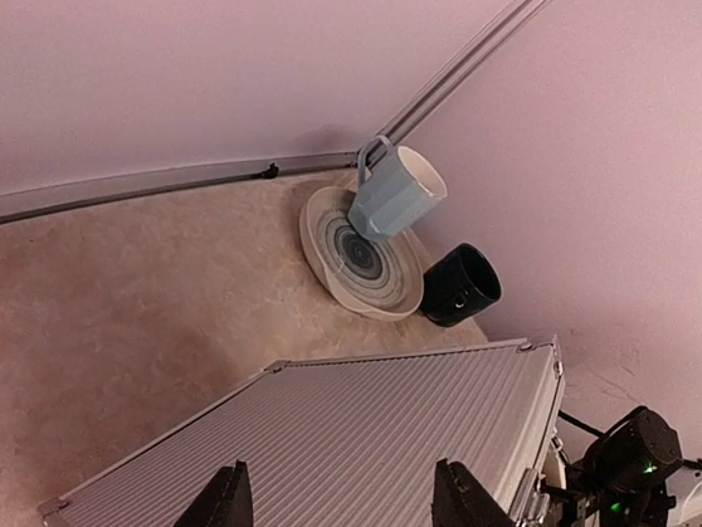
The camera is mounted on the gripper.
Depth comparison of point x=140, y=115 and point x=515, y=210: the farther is point x=515, y=210.
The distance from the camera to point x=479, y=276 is 59 cm.
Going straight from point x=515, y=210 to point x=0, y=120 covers 67 cm.
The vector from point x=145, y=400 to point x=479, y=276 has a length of 45 cm.
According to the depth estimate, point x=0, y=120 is 23 cm from the camera.
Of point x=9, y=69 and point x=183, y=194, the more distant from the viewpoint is point x=183, y=194.
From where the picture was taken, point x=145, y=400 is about 29 cm away.
